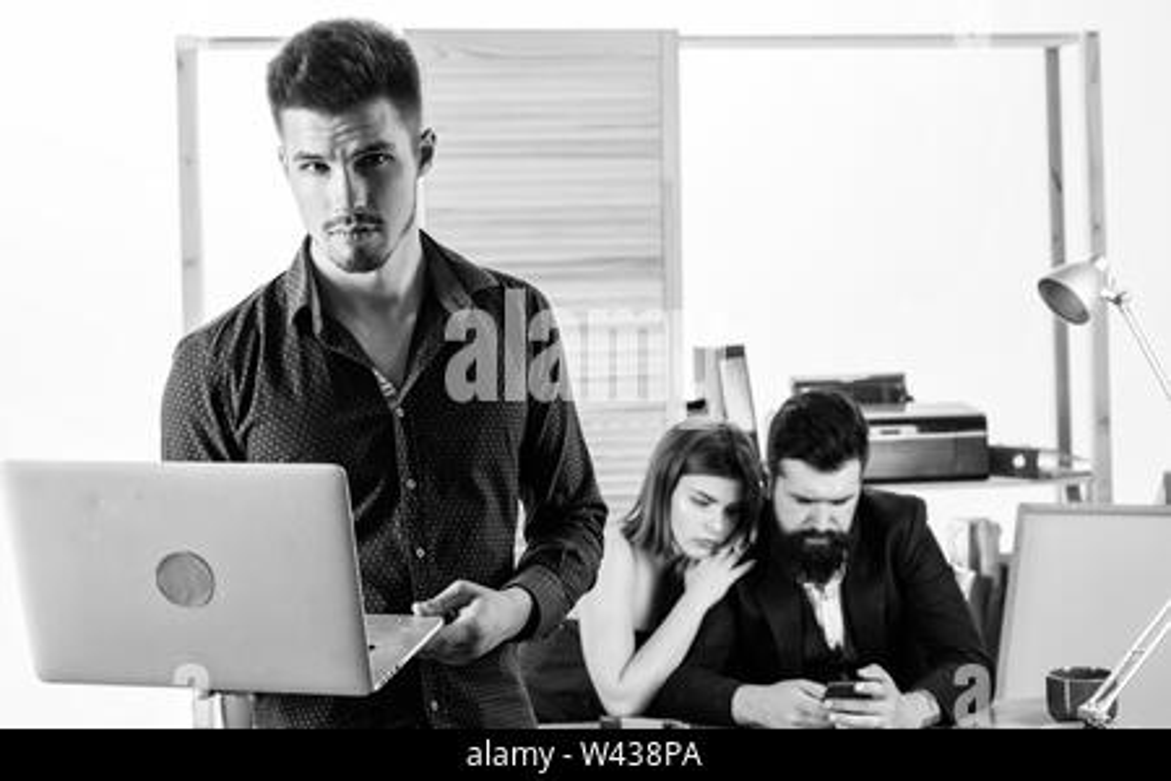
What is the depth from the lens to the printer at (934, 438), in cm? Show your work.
Edges: (868, 444), (989, 440)
Real size across the view ≈ 26.6 cm
Size in pixels = sqrt((989 - 868)^2 + (444 - 440)^2) = 121 px
Focal length ≈ 1770 px
Distance = focal length * real size / size in pixels = 1770 * 26.6 / 121 = 389.1 cm
